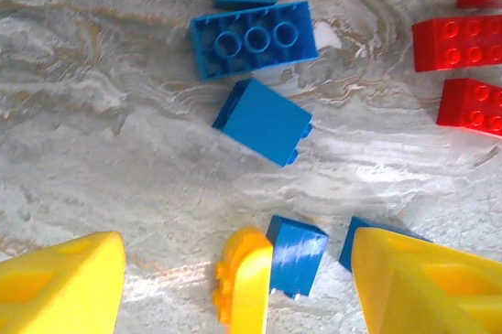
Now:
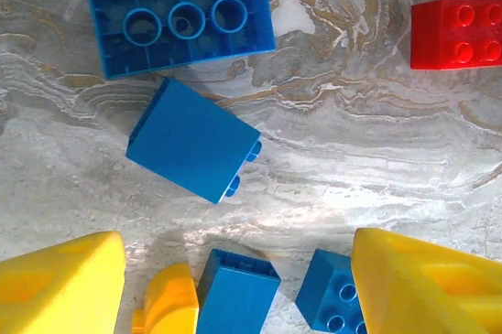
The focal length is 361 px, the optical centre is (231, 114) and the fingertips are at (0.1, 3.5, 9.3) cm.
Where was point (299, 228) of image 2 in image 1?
[338, 198]
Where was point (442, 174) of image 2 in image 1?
[448, 155]
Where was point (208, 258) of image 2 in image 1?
[270, 222]
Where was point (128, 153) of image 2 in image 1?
[223, 131]
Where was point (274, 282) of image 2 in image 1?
[324, 238]
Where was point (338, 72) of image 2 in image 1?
[360, 76]
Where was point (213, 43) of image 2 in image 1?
[270, 56]
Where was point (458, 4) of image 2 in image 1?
[445, 21]
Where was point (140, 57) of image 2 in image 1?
[224, 66]
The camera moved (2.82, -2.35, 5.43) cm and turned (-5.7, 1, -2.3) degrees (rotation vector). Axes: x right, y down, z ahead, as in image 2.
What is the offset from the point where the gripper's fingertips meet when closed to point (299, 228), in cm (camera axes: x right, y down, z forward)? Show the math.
Same point in image 1: (338, 198)
Lens distortion: small
Corrected for the turn = (338, 198) rotated by (5.7, -1, 2.3) degrees = (327, 165)
Disparity in y = 165 − 228 = -63 px
Pixels from centre = 165 − 114 = 51 px
Depth = (focal length × move down − pixels from centre × move ahead) / disparity = (361 × (-2.35) − 51 × 5.43) / (-63) = (-848.35 − 276.93) / (-63) = -1125.28 / (-63) = 17.9 cm
Right of the camera = (x − centre x) × depth / focal length = (299 − 231) × 17.9 / 361 = 3.4 cm
Down from the camera = (y − centre y) × depth / focal length = (228 − 114) × 17.9 / 361 = 5.7 cm
Offset = (right, down, depth) − fingertips = (3.4, 5.7, 17.9) − (0.1, 3.5, 9.3) = (3.3, 2.2, 8.6) cm
If I closed now, would that point be between the fingertips? no
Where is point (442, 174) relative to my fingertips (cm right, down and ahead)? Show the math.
Same point in image 1: (448, 155)
Lens distortion: small
Corrected for the turn = (448, 155) rotated by (5.7, -1, 2.3) degrees = (437, 127)
Disparity in y = 127 − 174 = -47 px
Pixels from centre = 127 − 114 = 13 px
Depth = (focal length × move down − pixels from centre × move ahead) / disparity = (361 × (-2.35) − 13 × 5.43) / (-47) = (-848.35 − 70.59) / (-47) = -918.94 / (-47) = 19.6 cm
Right of the camera ≈ 11.6 cm
Down from the camera ≈ 3.3 cm
Offset = (right, down, depth) − fingertips = (11.6, 3.3, 19.6) − (0.1, 3.5, 9.3) = (11.5, -0.2, 10.3) cm
If I closed now, would that point be between the fingertips? no
